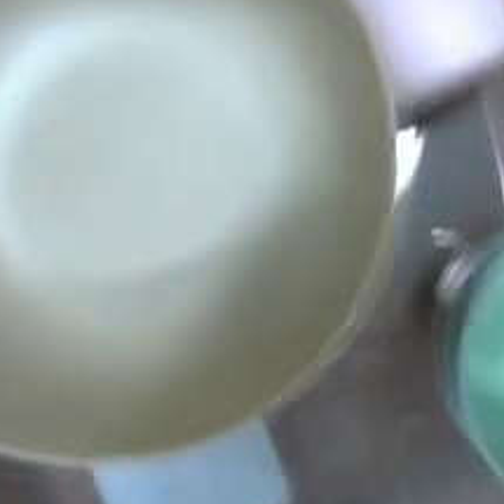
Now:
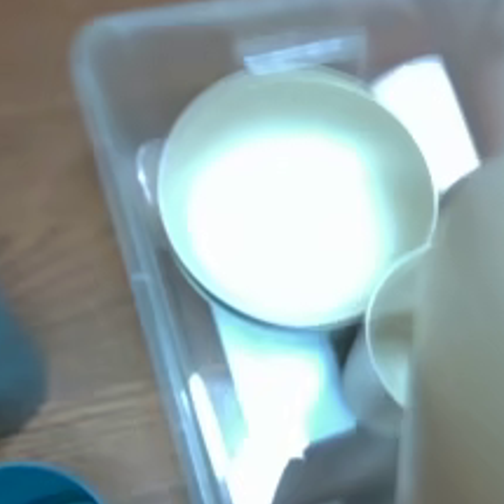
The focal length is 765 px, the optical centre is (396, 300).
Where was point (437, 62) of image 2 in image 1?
out of view
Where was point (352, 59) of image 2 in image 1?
out of view
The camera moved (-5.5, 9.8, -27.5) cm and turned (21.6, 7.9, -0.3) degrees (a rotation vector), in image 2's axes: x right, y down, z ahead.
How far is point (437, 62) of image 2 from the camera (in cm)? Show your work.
Same point in image 1: out of view, so can't triangulate
Estimated depth: about 53.6 cm
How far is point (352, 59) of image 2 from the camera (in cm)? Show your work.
Same point in image 1: out of view, so can't triangulate
Estimated depth: about 50.5 cm
